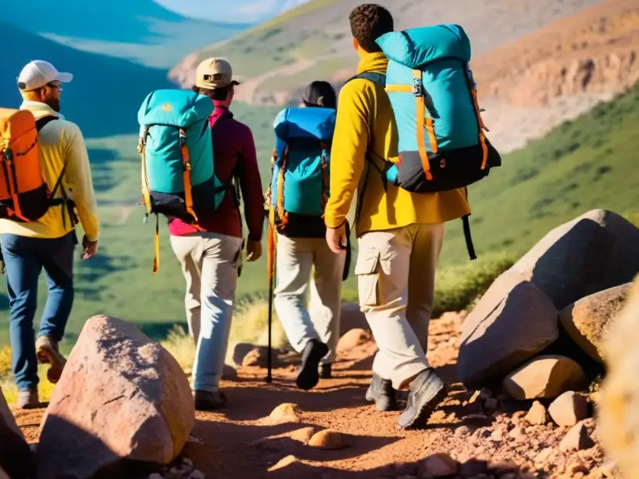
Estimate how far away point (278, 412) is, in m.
5.219
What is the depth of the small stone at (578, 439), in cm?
402.3
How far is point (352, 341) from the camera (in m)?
8.180
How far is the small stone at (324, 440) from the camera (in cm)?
451.2
